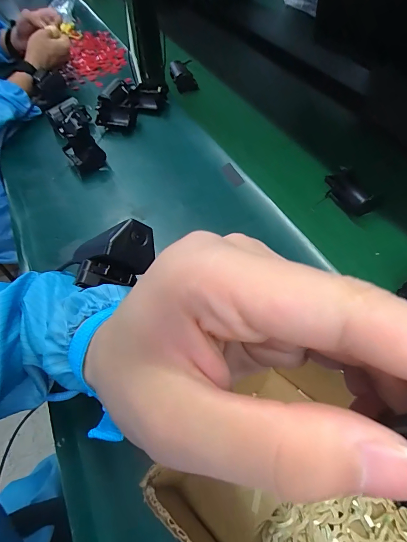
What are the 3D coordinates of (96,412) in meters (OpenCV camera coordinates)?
(-0.110, 0.145, 0.328)

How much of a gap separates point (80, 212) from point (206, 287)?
47.3cm

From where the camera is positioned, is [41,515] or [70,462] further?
[41,515]

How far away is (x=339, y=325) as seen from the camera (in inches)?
2.59

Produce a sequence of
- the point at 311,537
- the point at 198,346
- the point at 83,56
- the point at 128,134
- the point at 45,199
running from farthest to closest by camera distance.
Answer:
the point at 83,56 → the point at 128,134 → the point at 45,199 → the point at 311,537 → the point at 198,346

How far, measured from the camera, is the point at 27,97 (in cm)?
64.4

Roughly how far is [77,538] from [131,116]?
24.19 inches

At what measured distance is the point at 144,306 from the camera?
88 mm

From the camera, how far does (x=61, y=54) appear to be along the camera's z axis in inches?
28.02

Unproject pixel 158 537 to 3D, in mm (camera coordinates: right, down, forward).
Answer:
(-38, 221, 265)

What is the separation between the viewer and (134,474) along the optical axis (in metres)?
0.297

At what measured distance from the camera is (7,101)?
628 mm

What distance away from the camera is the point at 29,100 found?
65.9 cm

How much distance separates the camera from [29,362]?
26.4 centimetres

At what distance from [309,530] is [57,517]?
31.6 cm

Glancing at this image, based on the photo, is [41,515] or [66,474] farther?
[41,515]

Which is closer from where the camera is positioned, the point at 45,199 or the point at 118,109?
the point at 45,199

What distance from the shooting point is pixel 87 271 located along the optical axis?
0.195 metres

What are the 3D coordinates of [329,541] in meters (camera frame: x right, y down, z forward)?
(0.095, 0.204, 0.240)

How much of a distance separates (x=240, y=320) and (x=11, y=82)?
763 mm

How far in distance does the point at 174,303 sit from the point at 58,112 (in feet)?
2.123

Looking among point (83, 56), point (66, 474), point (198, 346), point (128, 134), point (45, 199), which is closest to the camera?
point (198, 346)

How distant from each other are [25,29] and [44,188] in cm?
49.7
